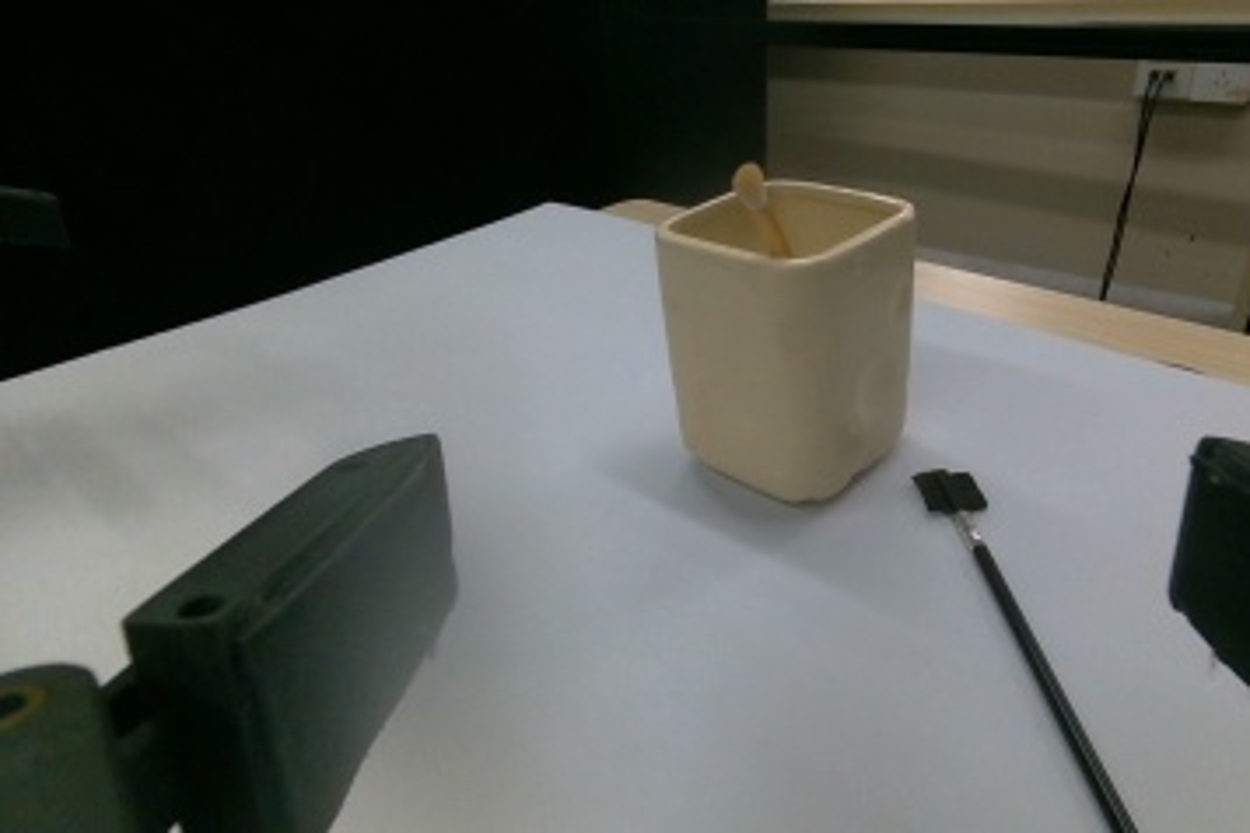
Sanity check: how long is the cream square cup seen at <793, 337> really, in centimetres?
13.7

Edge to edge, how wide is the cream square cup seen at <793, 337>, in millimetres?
97

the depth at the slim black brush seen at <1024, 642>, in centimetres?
24.8

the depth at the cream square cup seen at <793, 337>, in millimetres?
270

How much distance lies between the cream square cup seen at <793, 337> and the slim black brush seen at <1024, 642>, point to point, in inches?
5.0

